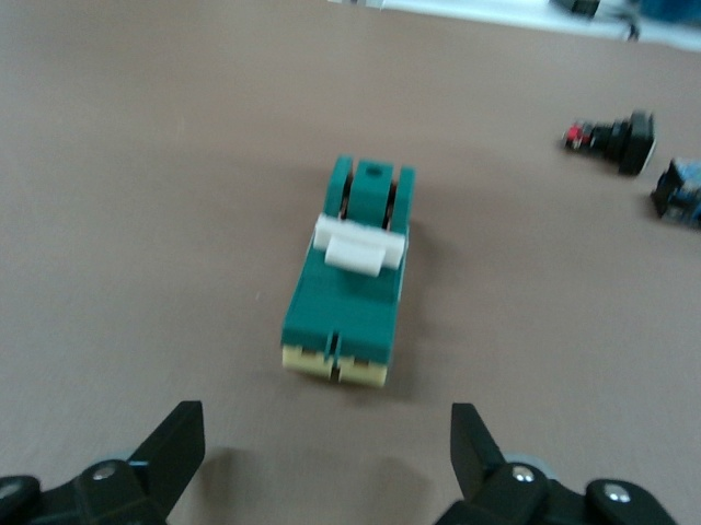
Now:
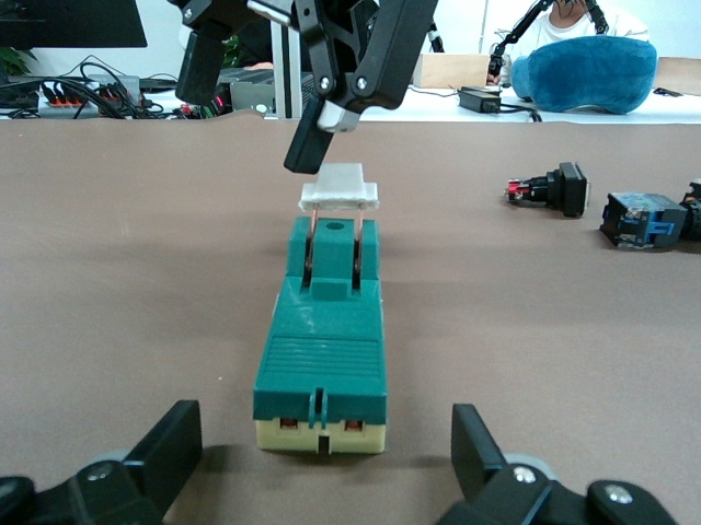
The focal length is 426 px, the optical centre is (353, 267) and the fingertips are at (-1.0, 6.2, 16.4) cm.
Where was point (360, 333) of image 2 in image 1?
[380, 284]
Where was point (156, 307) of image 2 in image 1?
[206, 215]
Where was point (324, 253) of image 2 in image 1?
[360, 200]
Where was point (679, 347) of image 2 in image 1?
[677, 335]
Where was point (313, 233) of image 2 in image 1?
[353, 176]
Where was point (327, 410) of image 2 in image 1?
[340, 349]
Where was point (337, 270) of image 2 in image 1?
[370, 218]
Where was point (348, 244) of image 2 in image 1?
[383, 195]
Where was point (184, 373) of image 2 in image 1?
[227, 286]
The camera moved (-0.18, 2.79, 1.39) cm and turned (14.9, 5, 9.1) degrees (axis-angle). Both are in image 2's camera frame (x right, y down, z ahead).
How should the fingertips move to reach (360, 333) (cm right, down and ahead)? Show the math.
Match in image 1: (380, 284)
Lens distortion: small
With the camera's turn undone = (380, 284) rotated by (-14.9, -5, -9.1) degrees = (355, 396)
Parallax in y = 396 − 333 = 63 px
Pixels from centre = 396 − 267 = 129 px
Depth = (focal length × move down − pixels from centre × move ahead) ÷ parallax = (426 × 2.79 − 129 × 1.39) ÷ 63 = (1188.54 − 179.31) ÷ 63 = 1009.23 ÷ 63 = 16.0 cm
Right of the camera = (x − centre x) × depth ÷ focal length = (360 − 353) × 16.0 ÷ 426 = 0.3 cm
Down from the camera = (y − centre y) × depth ÷ focal length = (333 − 267) × 16.0 ÷ 426 = 2.5 cm
Offset = (right, down, depth) − fingertips = (0.3, 2.5, 16.0) − (-1.0, 6.2, 16.4) = (1.3, -3.7, -0.4) cm
Would the fingertips close on that exact spot? no
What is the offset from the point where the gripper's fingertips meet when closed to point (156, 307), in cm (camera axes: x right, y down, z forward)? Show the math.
Match in image 1: (206, 215)
Lens distortion: small
With the camera's turn undone = (206, 215) rotated by (-14.9, -5, -9.1) degrees = (164, 354)
Parallax in y = 354 − 307 = 47 px
Pixels from centre = 354 − 267 = 87 px
Depth = (focal length × move down − pixels from centre × move ahead) ÷ parallax = (426 × 2.79 − 87 × 1.39) ÷ 47 = (1188.54 − 120.93) ÷ 47 = 1067.61 ÷ 47 = 22.7 cm
Right of the camera ≈ -10.7 cm
Down from the camera ≈ 2.2 cm
Offset = (right, down, depth) − fingertips = (-10.7, 2.2, 22.7) − (-1.0, 6.2, 16.4) = (-9.7, -4.0, 6.3) cm
Would the fingertips close on that exact spot? no
